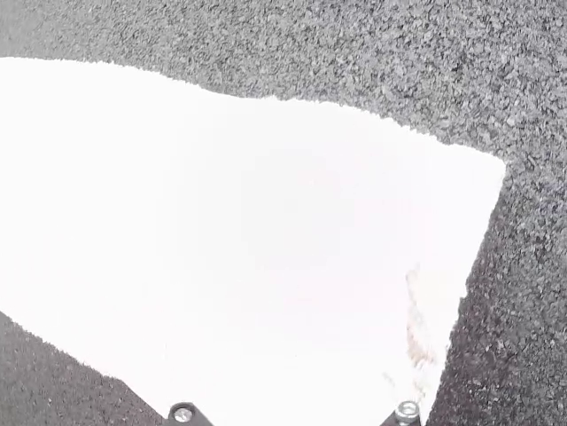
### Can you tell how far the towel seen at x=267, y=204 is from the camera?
5.3 inches

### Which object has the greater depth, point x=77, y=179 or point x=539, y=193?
point x=77, y=179

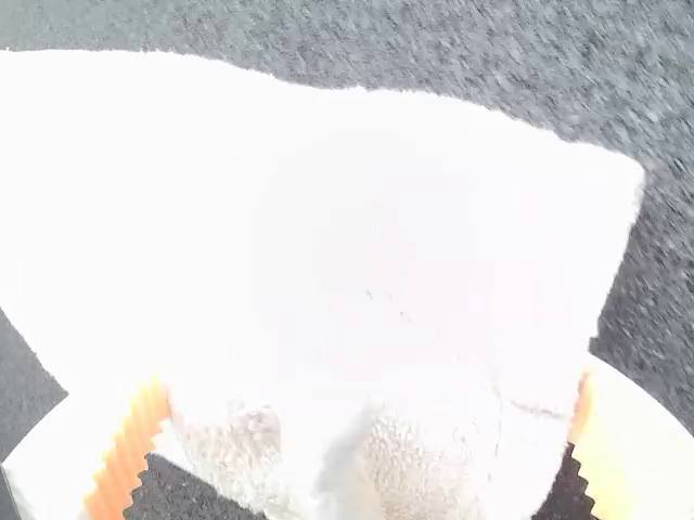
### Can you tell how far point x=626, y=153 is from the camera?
4.2 inches

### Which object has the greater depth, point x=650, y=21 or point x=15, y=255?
point x=15, y=255

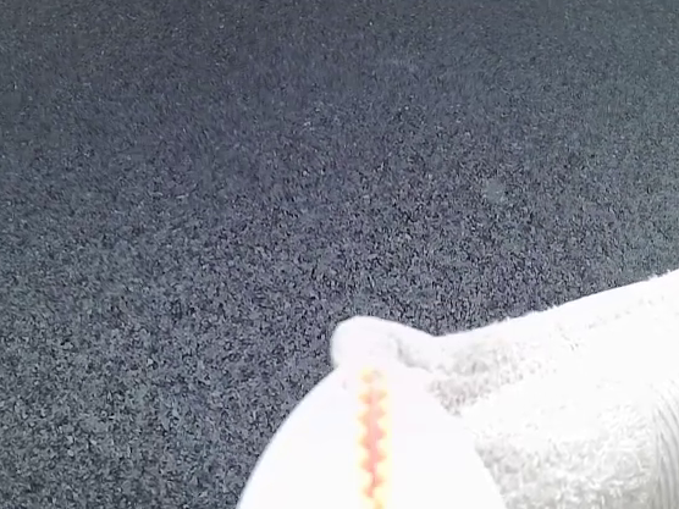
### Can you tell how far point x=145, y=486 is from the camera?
7.8 inches

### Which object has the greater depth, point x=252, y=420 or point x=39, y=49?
point x=39, y=49

